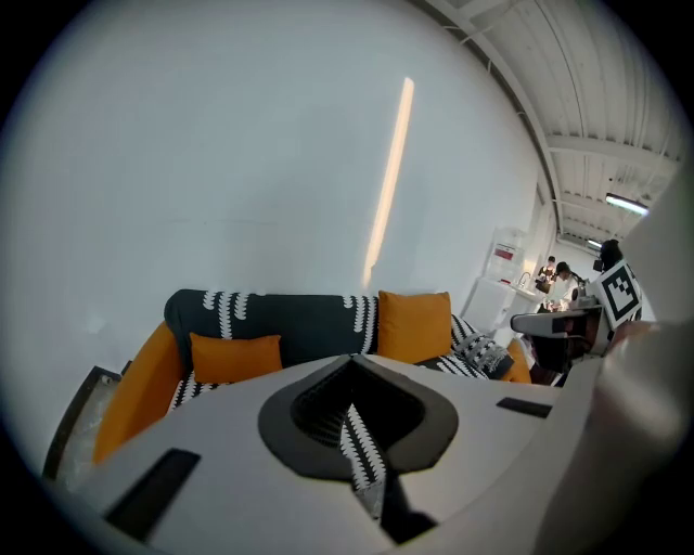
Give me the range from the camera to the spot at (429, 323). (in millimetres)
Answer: Roughly 776 mm.
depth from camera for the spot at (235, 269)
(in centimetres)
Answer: It's roughly 56.9 cm from the lens.
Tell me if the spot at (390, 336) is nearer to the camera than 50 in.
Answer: Yes
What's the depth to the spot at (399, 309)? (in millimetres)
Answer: Somewhere near 723 mm.
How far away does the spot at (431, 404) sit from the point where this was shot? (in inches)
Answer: Approximately 1.8 in.
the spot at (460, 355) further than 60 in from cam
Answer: No
